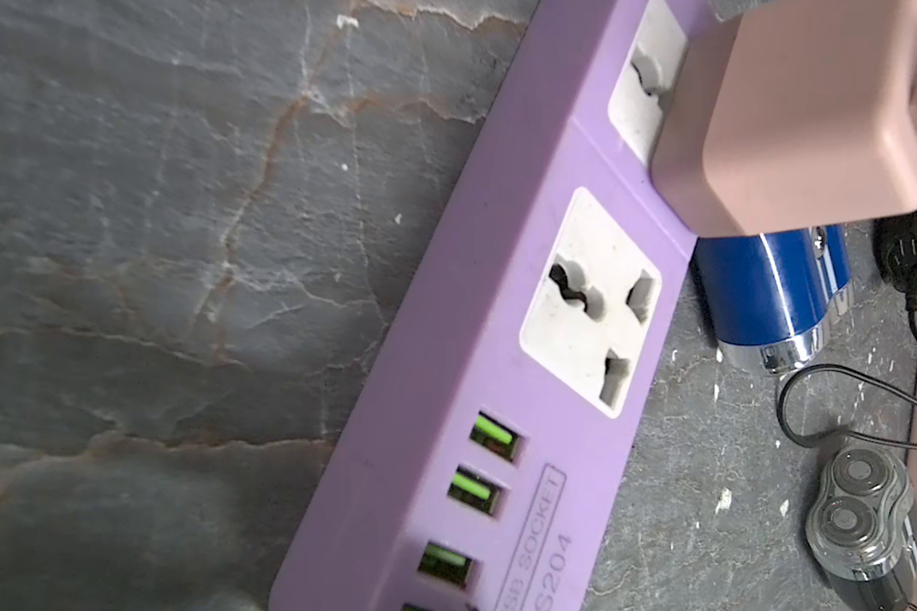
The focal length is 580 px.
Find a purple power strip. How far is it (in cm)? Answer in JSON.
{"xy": [455, 368], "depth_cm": 9.8}
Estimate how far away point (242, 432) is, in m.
0.10
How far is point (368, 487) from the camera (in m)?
0.10
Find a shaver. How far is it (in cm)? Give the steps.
Position in the image: (860, 515)
Opposite edges: (846, 603), (884, 451)
Size in pixels = √((884 − 846)² + (603 − 451)²) = 157 px
Actual size ≈ 6.6 cm
Distance = focal length × actual size ÷ size in pixels = 580 × 6.6 ÷ 157 = 24.4 cm
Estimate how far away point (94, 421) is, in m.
0.09
